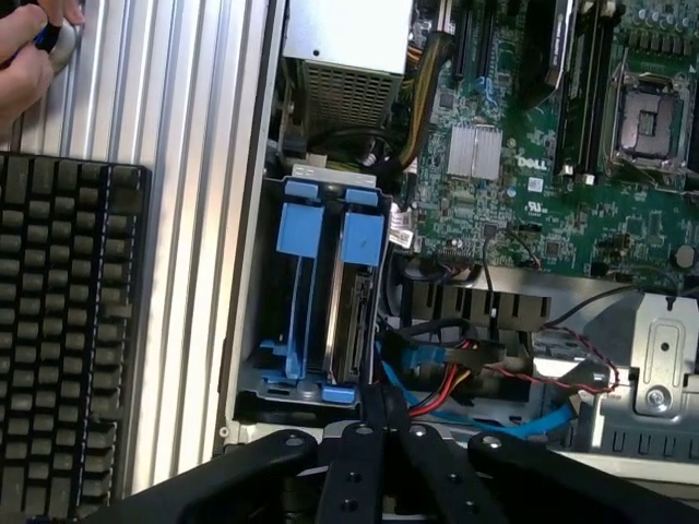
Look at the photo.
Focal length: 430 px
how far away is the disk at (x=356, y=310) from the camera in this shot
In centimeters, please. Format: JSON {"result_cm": 23.3}
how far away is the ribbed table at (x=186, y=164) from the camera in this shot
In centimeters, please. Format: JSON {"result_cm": 37.9}
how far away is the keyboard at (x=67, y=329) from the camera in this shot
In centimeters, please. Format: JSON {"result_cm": 34.1}
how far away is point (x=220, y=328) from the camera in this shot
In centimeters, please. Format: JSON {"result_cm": 38.1}
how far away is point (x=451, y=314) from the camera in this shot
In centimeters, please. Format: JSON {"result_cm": 29.6}
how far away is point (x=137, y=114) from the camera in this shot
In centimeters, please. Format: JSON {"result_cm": 37.5}
